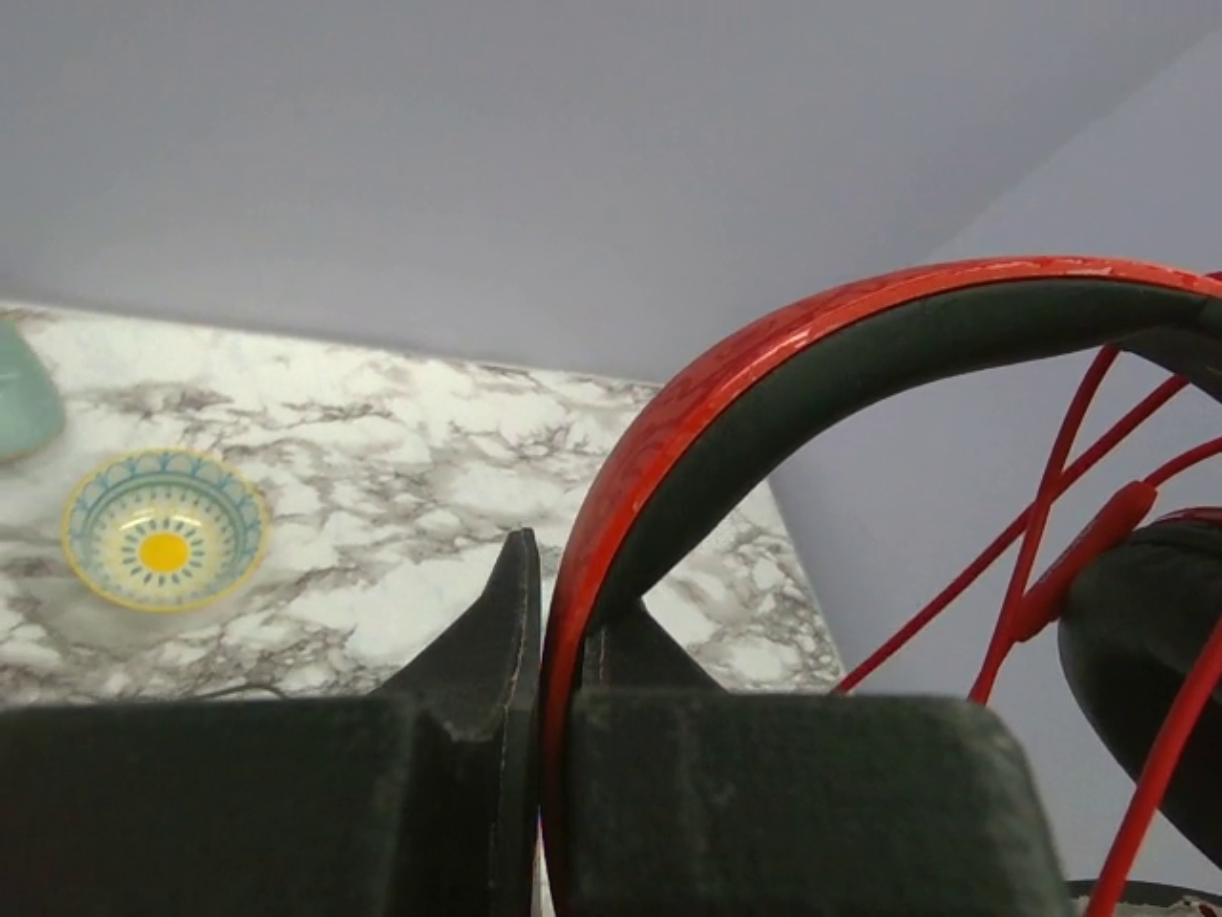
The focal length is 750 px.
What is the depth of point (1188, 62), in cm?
70.6
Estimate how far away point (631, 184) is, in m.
0.662
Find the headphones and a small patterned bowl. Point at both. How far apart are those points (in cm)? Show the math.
Headphones: at (1135, 593), depth ≈ 14.1 cm
Small patterned bowl: at (163, 533), depth ≈ 54.6 cm
Offset across the image ≈ 43.3 cm
Depth offset = 54.6 − 14.1 = 40.5 cm
Distance = √(offset across the image² + depth offset²) = √(43.3² + 40.5²) = 59.3 cm
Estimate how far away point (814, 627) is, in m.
0.943
